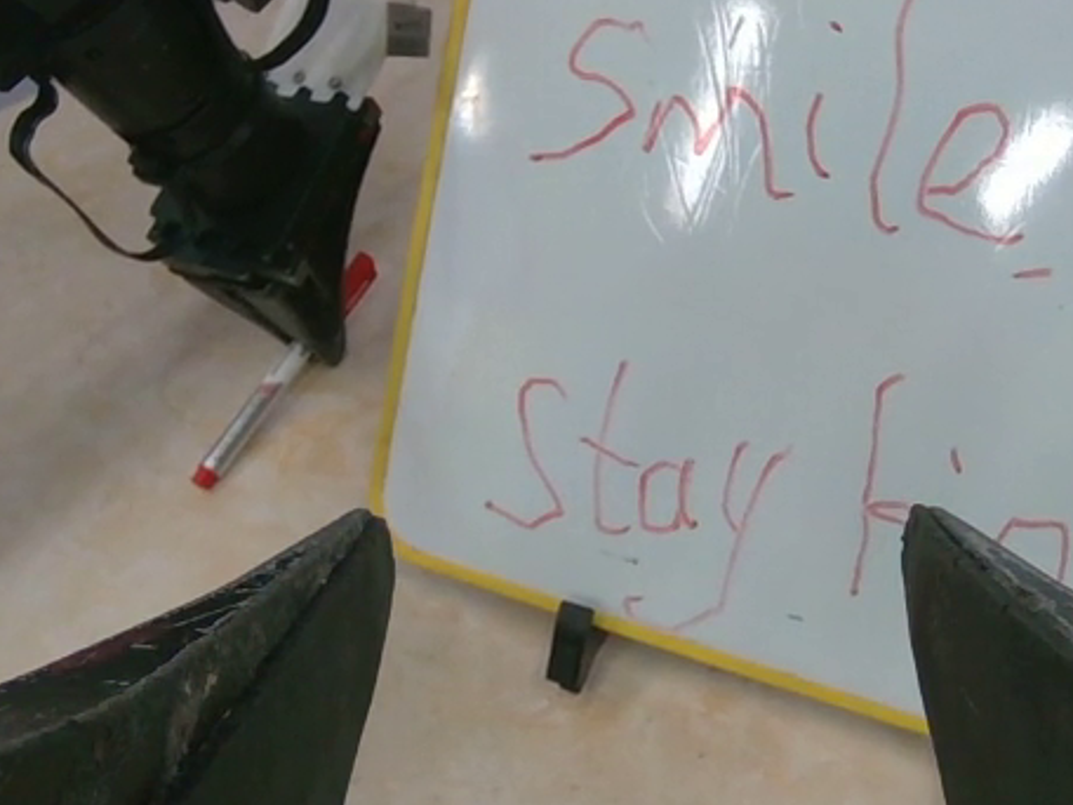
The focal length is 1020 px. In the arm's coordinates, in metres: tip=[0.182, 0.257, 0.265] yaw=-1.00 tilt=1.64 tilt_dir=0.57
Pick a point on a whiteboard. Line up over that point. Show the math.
Whiteboard: pixel (996, 264)
Where the gripper would land: below the image
Error right in the image ≈ 0.114 m
Error up in the image ≈ 0.173 m
Image right, in the arm's axes = (cos(yaw), sin(yaw)) = (cos(-1.00), sin(-1.00)) = (0.540, -0.841)
Image up, in the arm's axes = (-sin(yaw), cos(yaw)) = (0.841, 0.540)
Move = error right × image right + error up × image up = 0.114 × (0.540, -0.841) + 0.173 × (0.841, 0.540) = (0.207, -0.002) m
Target = tip + move = (0.182, 0.257) + (0.207, -0.002) = (0.389, 0.255) m
Length of the move = √(0.207² + (-0.002)²) = 0.207 m
Lined up already (within 0.02 m)? 0.207 ≥ 0.02, so no
